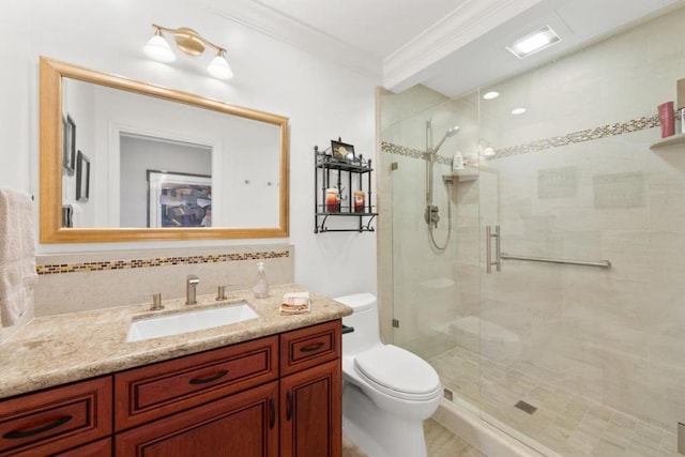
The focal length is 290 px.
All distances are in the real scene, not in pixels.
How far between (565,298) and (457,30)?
199 cm

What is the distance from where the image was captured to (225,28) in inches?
61.3

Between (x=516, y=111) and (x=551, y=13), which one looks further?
(x=516, y=111)

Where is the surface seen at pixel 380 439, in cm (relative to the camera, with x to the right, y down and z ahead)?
(20, 109, 149)

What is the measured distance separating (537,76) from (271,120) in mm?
2048

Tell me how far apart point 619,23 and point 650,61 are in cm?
30

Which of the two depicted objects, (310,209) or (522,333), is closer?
(310,209)

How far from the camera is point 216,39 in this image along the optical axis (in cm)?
153

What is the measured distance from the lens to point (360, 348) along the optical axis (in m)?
1.76

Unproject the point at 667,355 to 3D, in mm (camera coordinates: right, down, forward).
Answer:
(1905, 747, 1680)

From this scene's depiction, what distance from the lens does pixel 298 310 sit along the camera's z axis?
1.19m

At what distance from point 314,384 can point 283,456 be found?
0.26 meters

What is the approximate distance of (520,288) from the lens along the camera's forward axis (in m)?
2.33

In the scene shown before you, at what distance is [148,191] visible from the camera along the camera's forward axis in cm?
134

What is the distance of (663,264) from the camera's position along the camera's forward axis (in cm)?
170

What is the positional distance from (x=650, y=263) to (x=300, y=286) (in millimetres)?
2135

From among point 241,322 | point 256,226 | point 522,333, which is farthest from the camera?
point 522,333

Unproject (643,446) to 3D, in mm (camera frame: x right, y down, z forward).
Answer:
(1663, 1205, 1581)

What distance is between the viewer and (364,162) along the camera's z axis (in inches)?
83.0

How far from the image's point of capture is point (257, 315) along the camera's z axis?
1.24 m

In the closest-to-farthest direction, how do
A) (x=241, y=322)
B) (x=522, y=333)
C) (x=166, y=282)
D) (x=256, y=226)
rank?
(x=241, y=322)
(x=166, y=282)
(x=256, y=226)
(x=522, y=333)

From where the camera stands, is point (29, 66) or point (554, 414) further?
point (554, 414)

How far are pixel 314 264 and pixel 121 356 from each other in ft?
3.79
